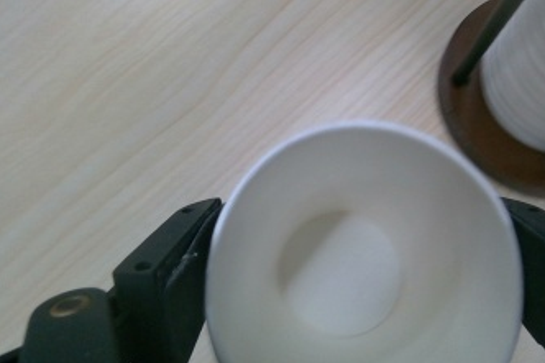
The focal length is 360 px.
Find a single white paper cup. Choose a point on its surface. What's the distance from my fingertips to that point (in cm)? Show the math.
Where the fingertips would meet: at (350, 219), depth: about 11.4 cm
Single white paper cup: at (363, 270), depth: about 15.0 cm
Ahead = object depth - fingertip depth = 15.0 - 11.4 = 3.6 cm
Right of the fingertips: about 0.9 cm
Down from the fingertips: about 2.4 cm
Straight-line distance = sqrt(ahead^2 + right^2 + down^2) = sqrt(3.6^2 + 0.9^2 + 2.4^2) = 4.4 cm
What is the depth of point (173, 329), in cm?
6.8
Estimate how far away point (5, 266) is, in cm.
15.7
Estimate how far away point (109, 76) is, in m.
0.176
